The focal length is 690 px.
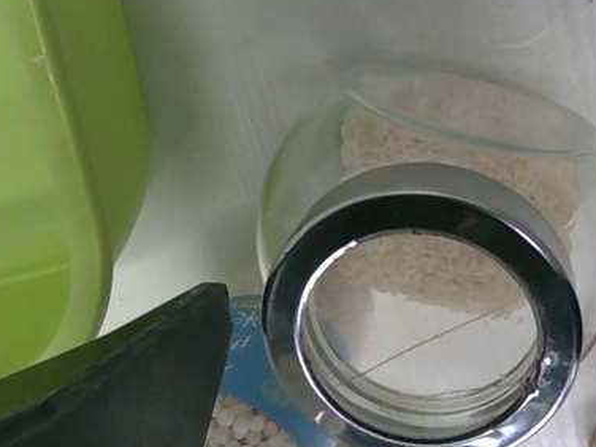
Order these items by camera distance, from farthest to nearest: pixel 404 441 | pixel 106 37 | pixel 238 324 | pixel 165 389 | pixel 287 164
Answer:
pixel 287 164, pixel 106 37, pixel 238 324, pixel 404 441, pixel 165 389

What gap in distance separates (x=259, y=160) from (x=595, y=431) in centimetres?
16.9

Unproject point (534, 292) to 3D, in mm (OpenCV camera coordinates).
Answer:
(47, 14, 131)

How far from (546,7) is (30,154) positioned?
7.59 inches

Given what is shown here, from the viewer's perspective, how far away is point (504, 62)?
0.22 m

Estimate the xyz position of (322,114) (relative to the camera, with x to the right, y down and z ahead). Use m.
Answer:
(0.009, -0.038, 0.240)

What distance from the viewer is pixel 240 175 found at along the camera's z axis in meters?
0.26

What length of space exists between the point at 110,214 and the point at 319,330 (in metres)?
0.07

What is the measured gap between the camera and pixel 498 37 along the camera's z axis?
21.3 cm

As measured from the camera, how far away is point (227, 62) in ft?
0.80

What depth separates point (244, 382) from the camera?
18.2 cm

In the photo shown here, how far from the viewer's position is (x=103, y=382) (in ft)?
0.32

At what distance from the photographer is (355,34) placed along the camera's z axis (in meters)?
0.23

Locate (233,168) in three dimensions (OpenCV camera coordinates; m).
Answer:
(-0.022, -0.020, 0.258)

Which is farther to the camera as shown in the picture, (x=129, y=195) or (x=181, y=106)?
(x=181, y=106)

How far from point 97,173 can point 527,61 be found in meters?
0.13

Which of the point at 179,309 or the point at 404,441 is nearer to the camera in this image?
the point at 179,309

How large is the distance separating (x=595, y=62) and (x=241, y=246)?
0.14 m

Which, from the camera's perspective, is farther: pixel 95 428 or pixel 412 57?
pixel 412 57

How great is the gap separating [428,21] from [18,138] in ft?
0.52

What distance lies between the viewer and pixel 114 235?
19.8cm

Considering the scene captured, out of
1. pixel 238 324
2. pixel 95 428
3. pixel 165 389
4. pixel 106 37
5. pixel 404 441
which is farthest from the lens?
pixel 106 37

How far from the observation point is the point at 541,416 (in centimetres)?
14.2
